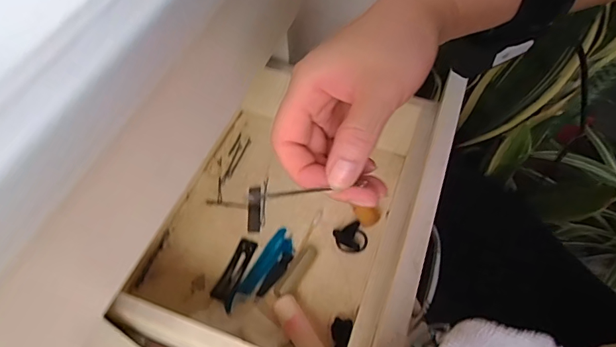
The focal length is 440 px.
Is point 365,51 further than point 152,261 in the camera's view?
No

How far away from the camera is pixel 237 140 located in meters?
0.506

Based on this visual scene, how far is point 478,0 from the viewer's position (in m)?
0.253

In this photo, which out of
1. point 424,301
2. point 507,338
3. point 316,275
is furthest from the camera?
point 316,275

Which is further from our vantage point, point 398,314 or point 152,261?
point 152,261

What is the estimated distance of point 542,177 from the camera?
74.4 cm

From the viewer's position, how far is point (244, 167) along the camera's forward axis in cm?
48.6

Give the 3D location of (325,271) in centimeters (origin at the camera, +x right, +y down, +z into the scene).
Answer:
(1.7, 9.4, 42.0)

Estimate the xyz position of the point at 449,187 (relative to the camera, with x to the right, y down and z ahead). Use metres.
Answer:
(0.180, 0.017, 0.556)

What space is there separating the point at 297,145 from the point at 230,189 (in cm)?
24.0

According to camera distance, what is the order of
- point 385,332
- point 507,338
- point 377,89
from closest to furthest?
point 507,338 → point 377,89 → point 385,332

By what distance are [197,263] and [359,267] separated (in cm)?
15.6

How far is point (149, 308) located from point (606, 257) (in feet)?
2.421

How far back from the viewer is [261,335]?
0.375m

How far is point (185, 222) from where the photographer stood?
1.472ft

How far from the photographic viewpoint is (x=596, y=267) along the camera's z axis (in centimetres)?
73.6

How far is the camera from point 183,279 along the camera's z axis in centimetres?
41.5

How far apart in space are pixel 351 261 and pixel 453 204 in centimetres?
18.7

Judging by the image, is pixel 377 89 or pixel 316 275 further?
pixel 316 275

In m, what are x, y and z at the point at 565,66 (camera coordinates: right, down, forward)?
(0.288, -0.120, 0.490)

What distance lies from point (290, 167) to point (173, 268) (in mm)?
234

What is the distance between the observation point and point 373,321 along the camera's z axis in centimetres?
32.0

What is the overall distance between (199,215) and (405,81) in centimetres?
28.7
